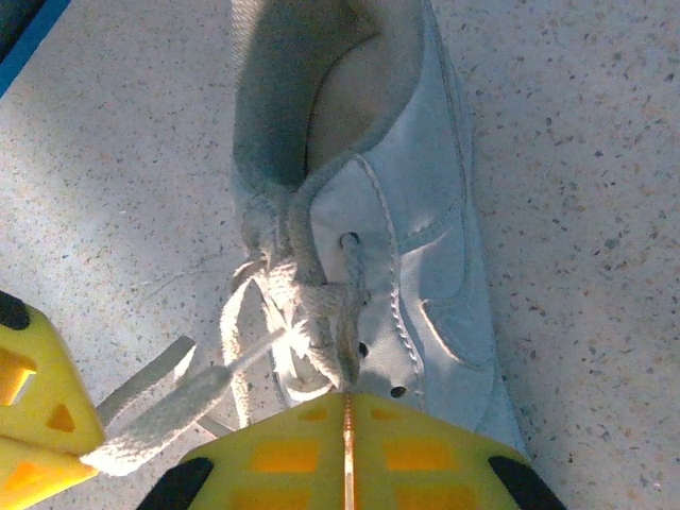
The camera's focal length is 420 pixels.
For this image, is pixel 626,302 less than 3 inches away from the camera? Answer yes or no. no
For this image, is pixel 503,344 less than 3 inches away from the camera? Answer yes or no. no
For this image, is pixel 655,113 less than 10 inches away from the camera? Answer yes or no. yes
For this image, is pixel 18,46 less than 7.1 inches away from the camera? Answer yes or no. no
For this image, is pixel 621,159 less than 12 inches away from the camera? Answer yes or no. yes
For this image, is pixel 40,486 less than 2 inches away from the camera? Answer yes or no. no
